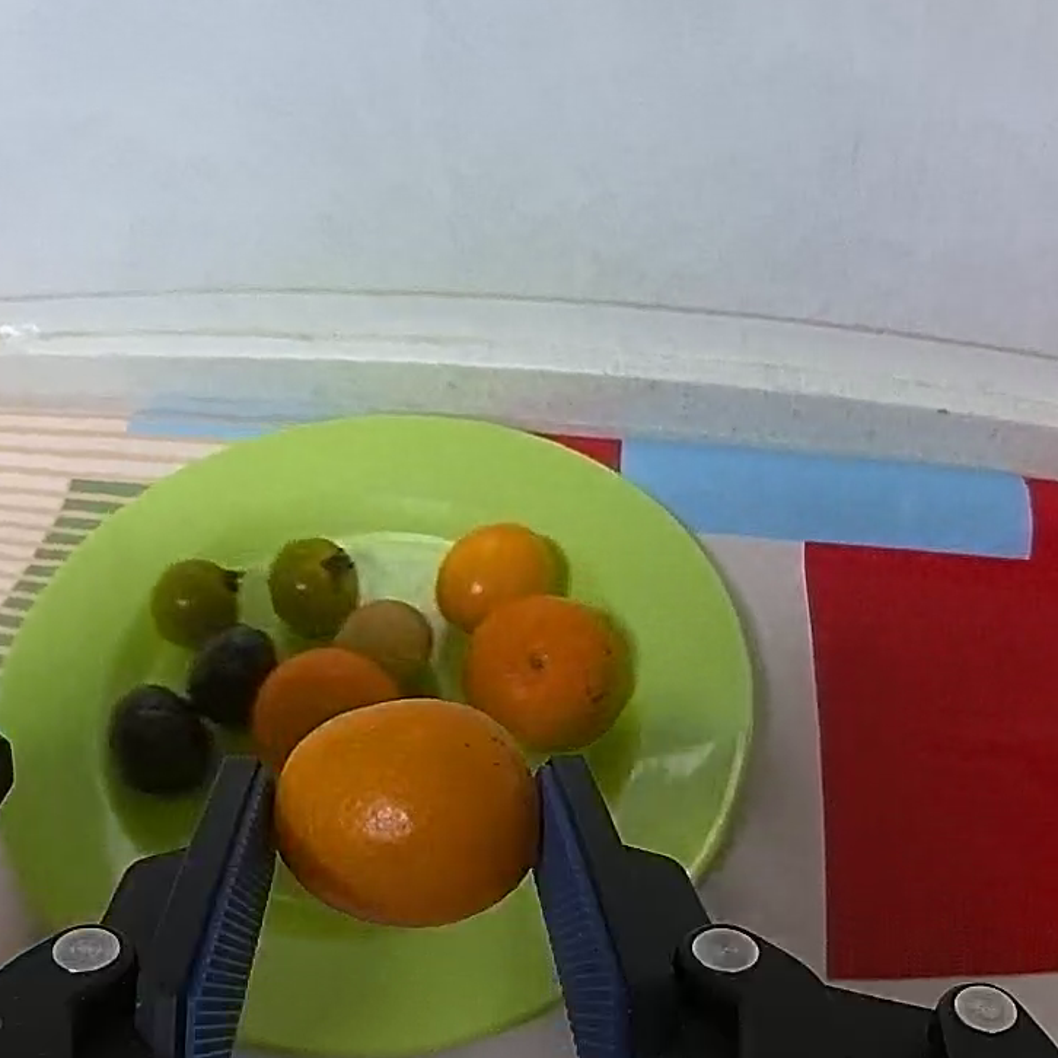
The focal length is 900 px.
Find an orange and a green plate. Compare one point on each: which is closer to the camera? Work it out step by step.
Orange: at (405, 808), depth ≈ 10.3 cm
Green plate: at (666, 557), depth ≈ 26.3 cm
Comparison: 10.3 < 26.3
Closer to the camera: orange
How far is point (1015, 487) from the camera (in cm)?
26.9
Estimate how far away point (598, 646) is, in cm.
22.1
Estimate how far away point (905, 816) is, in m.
0.210
